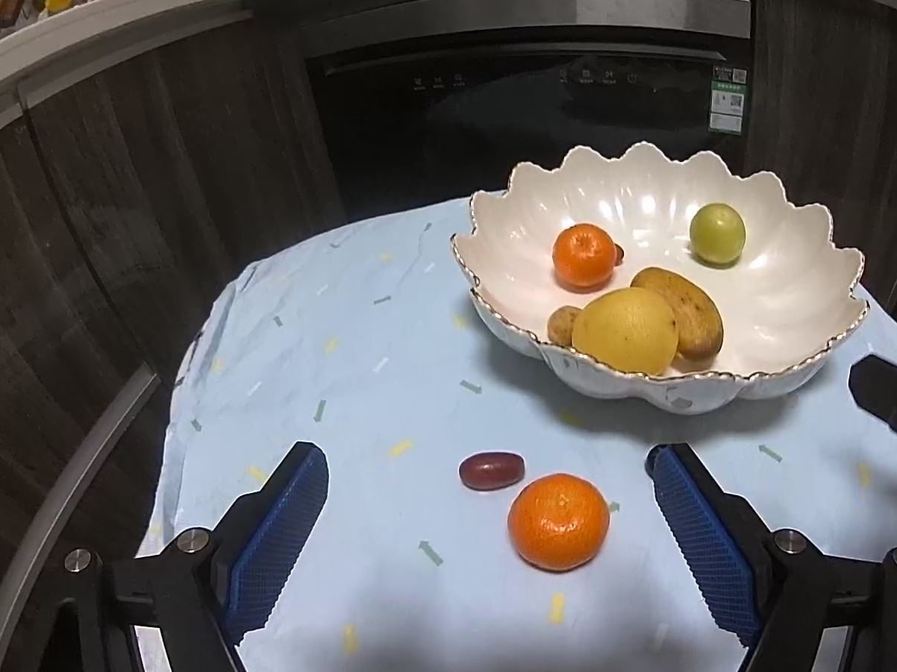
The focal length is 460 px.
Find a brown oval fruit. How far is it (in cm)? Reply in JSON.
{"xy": [488, 470], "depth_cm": 22.5}
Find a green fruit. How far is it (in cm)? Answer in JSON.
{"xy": [716, 227], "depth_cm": 31.9}
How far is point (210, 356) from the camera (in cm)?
31.7
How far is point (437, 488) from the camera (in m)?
0.231
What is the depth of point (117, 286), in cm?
36.7
